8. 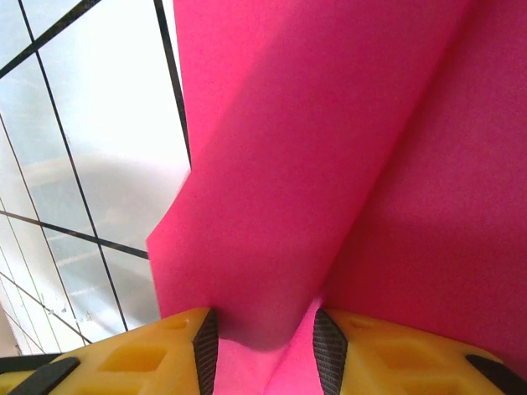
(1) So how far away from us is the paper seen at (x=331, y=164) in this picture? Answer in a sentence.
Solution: That's 7cm.
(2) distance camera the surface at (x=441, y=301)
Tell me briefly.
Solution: 7cm from the camera.
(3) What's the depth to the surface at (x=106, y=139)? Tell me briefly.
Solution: Depth: 14cm.
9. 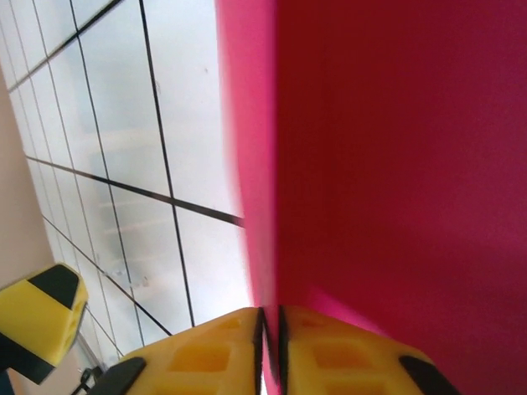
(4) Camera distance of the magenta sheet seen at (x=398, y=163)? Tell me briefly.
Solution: Close to 8cm.
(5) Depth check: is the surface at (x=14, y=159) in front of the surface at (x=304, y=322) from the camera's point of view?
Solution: no
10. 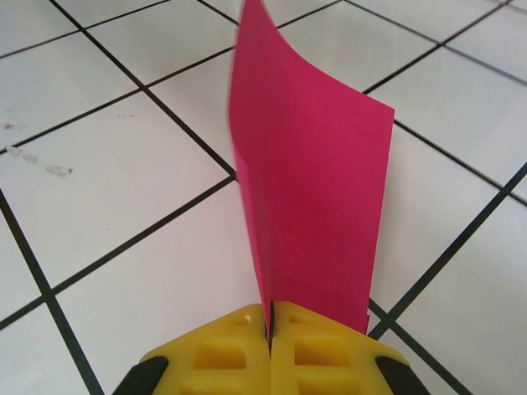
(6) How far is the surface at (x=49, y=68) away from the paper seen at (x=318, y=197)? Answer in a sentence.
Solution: They're about 22cm apart.
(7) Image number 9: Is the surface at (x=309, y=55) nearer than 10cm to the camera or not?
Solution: yes
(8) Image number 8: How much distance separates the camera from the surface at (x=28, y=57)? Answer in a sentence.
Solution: That's 16cm.
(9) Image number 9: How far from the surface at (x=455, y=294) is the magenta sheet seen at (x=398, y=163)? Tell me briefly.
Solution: About 3cm, straight-line.
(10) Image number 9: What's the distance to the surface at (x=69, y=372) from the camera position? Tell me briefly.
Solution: 68cm or so.
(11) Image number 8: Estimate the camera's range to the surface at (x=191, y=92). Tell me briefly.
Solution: Somewhere near 9cm.
